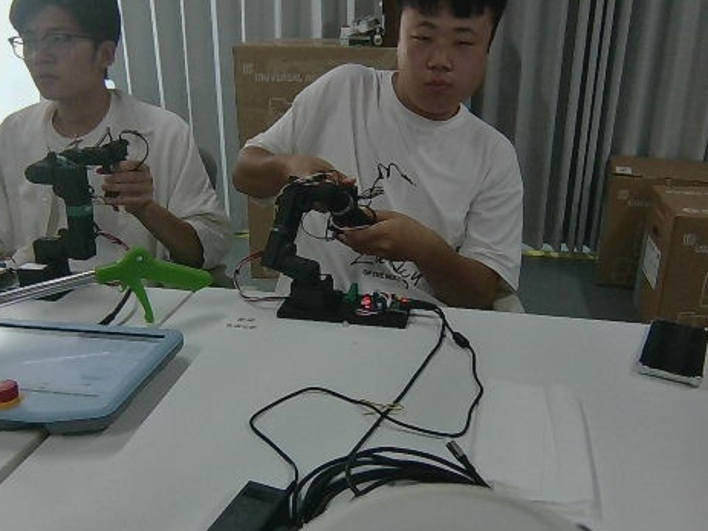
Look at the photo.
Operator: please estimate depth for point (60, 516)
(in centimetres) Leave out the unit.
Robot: 68.2
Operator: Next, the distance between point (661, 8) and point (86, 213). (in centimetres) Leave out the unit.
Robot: 255.2
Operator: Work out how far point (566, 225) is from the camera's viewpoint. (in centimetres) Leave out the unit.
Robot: 324.0
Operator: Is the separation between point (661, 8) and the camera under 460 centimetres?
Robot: yep
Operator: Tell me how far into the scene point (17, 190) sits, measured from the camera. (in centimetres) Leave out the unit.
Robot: 156.2
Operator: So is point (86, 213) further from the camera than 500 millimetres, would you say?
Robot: yep
